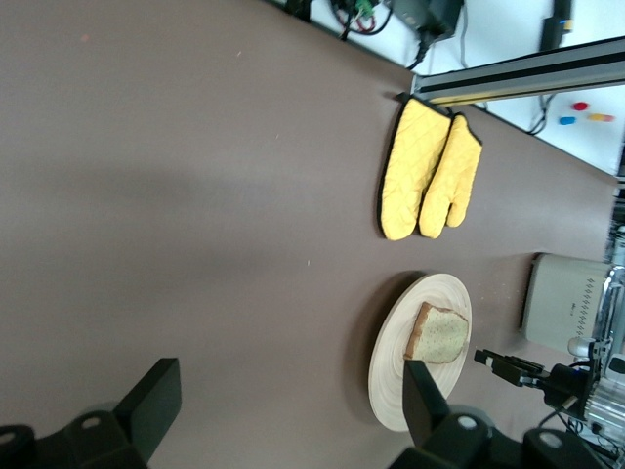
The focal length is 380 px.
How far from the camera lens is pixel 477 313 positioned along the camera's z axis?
2.883 ft

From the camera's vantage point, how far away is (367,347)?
2.142ft

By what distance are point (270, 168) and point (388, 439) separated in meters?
0.578

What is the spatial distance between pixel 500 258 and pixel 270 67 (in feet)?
2.374

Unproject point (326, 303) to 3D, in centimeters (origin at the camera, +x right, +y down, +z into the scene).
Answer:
(1.7, 9.8, 57.7)

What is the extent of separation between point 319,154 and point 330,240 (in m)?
0.126

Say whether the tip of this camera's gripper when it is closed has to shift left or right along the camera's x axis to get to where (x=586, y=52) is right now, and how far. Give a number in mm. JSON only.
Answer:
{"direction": "right", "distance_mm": 308}

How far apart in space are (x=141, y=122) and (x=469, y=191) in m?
0.595

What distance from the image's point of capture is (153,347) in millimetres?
422

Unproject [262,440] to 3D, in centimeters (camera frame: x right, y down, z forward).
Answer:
(-7.7, 28.9, 54.0)

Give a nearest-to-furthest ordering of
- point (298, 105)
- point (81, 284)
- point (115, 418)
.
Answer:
point (115, 418) → point (81, 284) → point (298, 105)

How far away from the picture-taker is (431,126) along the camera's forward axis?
25.00 inches

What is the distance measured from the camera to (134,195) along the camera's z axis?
0.387 m

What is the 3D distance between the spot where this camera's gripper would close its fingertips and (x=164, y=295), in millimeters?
302

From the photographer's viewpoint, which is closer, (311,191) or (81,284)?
(81,284)

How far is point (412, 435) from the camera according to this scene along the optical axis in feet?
0.444

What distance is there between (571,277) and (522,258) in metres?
0.117

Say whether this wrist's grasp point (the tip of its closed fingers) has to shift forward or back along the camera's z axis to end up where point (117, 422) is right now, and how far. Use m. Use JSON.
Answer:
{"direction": "back", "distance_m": 0.059}

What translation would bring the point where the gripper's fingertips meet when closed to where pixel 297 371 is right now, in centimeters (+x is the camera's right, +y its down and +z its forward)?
(-1.7, 13.5, 39.7)

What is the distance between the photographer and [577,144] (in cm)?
111.3

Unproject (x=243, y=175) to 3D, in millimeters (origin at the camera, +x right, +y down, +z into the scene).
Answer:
(-87, -77, 460)

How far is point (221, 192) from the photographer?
0.445m

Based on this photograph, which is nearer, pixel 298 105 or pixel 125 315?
pixel 125 315

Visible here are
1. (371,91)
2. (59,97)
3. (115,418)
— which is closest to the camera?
(115,418)

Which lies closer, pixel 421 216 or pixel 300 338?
pixel 300 338

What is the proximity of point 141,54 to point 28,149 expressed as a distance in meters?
0.137

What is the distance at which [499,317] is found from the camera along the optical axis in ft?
3.138
